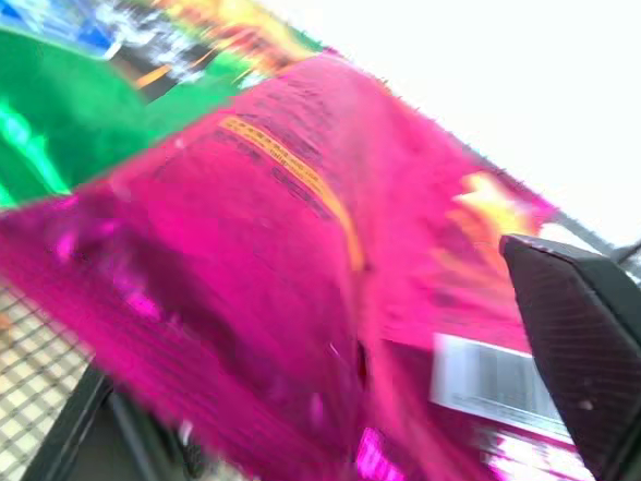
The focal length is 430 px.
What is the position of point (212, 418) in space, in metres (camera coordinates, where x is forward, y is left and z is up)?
(0.056, 0.014, -0.023)

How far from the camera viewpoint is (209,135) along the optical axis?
8.8 centimetres

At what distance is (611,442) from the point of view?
62 millimetres

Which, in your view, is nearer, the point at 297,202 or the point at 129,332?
the point at 129,332

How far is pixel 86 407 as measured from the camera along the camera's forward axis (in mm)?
49

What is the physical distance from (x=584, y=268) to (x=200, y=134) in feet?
0.245

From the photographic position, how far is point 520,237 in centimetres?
8.0

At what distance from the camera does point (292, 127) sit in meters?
0.112

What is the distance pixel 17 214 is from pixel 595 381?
0.085 metres

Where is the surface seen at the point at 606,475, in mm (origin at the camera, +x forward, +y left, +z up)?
(62, -41, -34)

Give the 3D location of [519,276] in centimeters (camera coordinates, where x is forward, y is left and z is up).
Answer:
(8.8, -4.1, -0.7)

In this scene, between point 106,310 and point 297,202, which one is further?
point 297,202

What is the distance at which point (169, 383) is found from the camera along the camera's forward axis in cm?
5.5

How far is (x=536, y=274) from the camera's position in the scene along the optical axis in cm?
8.2

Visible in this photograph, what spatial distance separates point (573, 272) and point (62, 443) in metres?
0.078

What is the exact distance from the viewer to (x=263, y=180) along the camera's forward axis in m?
0.088

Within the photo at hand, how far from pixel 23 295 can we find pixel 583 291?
80mm

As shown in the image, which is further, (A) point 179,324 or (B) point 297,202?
(B) point 297,202

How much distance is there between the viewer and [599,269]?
0.072 metres

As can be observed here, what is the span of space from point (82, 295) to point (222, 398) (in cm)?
2.2
